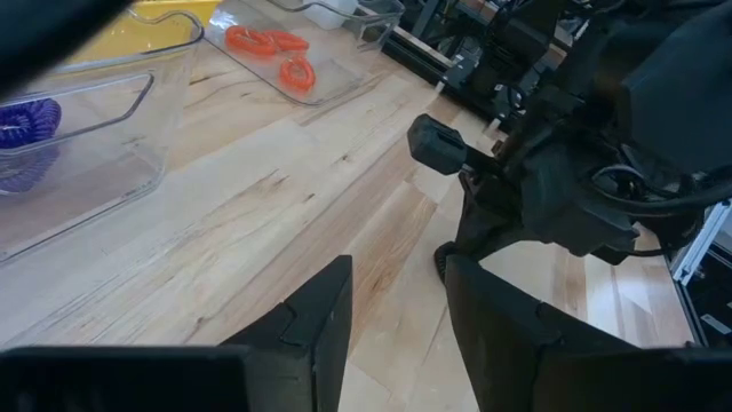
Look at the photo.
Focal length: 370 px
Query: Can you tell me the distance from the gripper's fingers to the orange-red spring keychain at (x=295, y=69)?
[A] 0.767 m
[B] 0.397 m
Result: B
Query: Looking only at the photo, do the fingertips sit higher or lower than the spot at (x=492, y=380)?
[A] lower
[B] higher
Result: B
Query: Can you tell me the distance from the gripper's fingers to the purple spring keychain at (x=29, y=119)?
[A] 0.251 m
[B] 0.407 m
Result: A
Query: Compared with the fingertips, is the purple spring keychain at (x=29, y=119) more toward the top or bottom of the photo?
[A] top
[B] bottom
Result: A
